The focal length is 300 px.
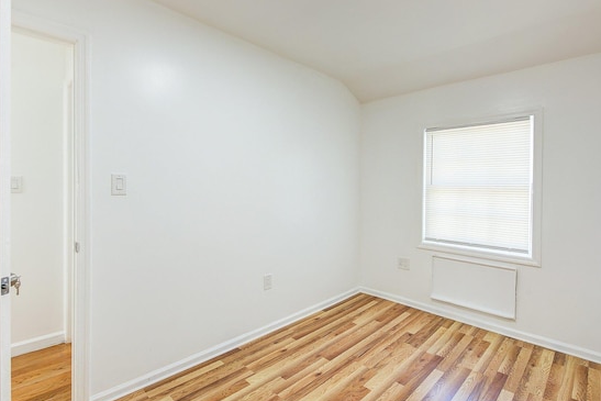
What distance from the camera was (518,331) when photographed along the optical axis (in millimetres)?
2677

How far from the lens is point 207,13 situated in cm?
203

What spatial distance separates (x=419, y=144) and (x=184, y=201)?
2.43 meters

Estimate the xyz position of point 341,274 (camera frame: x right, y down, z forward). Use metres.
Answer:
(0.46, 0.84, 3.49)

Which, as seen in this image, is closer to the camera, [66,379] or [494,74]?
[66,379]

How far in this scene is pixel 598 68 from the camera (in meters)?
2.28

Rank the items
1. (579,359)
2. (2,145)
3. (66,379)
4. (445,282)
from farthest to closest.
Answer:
(445,282) → (579,359) → (66,379) → (2,145)

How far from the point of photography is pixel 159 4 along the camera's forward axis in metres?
1.92

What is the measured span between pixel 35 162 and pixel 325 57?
256 cm

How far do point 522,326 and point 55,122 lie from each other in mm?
4249

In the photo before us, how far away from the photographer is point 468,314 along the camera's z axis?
2.95 meters

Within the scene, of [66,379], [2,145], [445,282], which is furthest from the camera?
[445,282]

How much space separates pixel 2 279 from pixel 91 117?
1.03 metres

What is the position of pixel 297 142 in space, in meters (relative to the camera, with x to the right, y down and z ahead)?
(-0.03, -0.57, 2.91)

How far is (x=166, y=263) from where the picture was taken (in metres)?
2.04

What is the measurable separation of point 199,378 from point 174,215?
3.64 feet

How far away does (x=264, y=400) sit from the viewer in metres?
1.86

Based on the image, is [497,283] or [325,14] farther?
[497,283]

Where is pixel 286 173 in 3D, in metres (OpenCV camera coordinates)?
(-0.14, -0.26, 2.82)

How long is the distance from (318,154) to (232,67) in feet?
3.99

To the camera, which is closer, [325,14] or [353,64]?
[325,14]

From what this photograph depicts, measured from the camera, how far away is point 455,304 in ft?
9.85

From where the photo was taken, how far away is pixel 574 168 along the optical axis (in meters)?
2.39
